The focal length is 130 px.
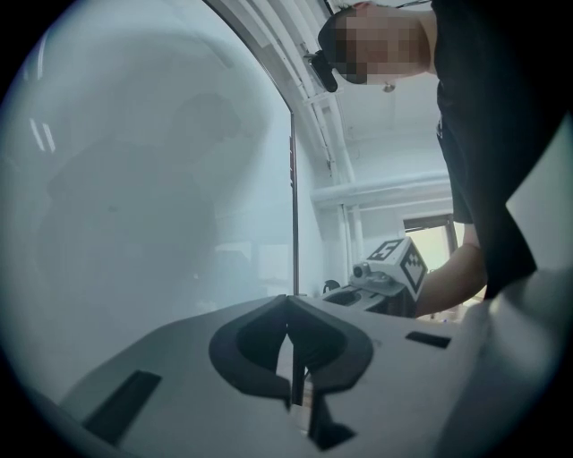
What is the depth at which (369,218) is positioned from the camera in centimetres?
163.9

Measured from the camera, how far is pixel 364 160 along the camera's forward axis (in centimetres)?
163.9

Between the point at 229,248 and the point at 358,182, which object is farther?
the point at 358,182

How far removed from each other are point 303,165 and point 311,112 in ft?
1.987

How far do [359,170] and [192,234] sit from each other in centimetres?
206.0

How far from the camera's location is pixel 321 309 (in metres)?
0.074

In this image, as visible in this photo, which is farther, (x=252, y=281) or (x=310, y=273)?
(x=310, y=273)

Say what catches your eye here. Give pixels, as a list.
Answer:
- white board (134, 197)

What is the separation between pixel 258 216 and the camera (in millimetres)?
184

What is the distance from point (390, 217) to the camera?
4.973 feet

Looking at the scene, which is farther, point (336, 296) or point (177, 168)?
point (336, 296)

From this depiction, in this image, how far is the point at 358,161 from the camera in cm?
167.6

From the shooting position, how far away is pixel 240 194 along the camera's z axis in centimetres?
15.7

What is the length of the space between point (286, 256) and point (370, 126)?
8.004ft

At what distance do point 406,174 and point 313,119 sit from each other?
115.6cm

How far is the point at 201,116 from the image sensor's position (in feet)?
0.348

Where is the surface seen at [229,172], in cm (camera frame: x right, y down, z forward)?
(-6.5, -6.6, 14.3)

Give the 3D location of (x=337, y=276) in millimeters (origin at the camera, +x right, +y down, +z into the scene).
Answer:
(693, 644, 1687)
